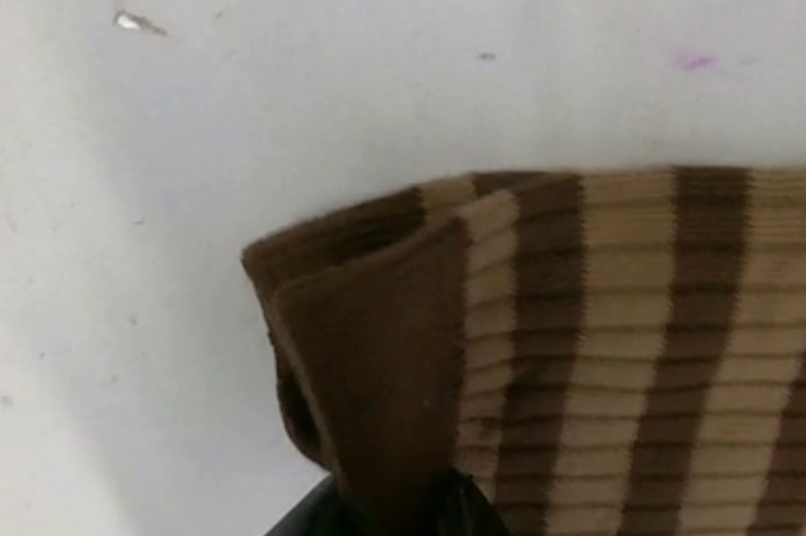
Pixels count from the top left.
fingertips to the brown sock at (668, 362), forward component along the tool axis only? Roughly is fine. 11 mm
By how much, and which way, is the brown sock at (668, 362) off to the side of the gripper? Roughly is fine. Right by 45 mm
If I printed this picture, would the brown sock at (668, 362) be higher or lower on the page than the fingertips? Higher
